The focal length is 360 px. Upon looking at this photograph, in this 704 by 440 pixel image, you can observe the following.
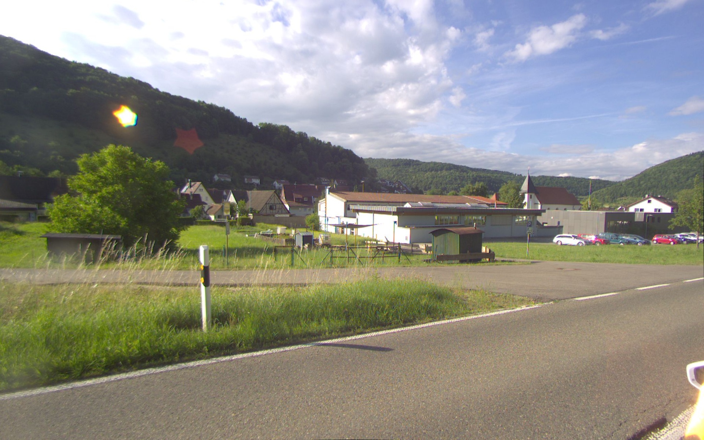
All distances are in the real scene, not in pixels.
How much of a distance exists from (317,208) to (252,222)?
590 inches

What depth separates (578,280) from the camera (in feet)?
32.2

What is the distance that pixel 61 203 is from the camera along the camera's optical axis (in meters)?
29.3

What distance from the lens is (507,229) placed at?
63213 mm

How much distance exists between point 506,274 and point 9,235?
49.5m

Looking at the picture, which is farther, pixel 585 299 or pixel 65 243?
pixel 65 243

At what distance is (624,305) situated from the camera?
21.6ft

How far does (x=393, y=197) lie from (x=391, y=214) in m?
20.1

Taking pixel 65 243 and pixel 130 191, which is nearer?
pixel 65 243

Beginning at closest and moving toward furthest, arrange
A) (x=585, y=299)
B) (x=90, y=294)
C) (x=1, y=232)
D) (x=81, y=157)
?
(x=585, y=299) → (x=90, y=294) → (x=81, y=157) → (x=1, y=232)

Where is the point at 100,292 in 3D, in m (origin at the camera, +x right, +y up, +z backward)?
(-7.27, -1.92, -10.33)

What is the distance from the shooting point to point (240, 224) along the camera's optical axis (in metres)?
73.5

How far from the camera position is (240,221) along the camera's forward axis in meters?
79.5

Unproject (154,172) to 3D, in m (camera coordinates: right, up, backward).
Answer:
(-18.31, 4.45, -33.05)

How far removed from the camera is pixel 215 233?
1886 inches

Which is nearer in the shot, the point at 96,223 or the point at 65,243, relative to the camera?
the point at 65,243

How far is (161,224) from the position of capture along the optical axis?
107 ft

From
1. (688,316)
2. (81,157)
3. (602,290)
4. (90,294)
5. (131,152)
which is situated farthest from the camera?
(131,152)

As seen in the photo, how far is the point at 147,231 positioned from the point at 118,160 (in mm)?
5898

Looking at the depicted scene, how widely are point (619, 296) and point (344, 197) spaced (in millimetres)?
60382

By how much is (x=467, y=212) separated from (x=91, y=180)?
162ft

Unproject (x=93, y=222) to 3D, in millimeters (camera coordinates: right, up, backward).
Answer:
(-19215, -18, -26577)

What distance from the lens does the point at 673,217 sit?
38.2m
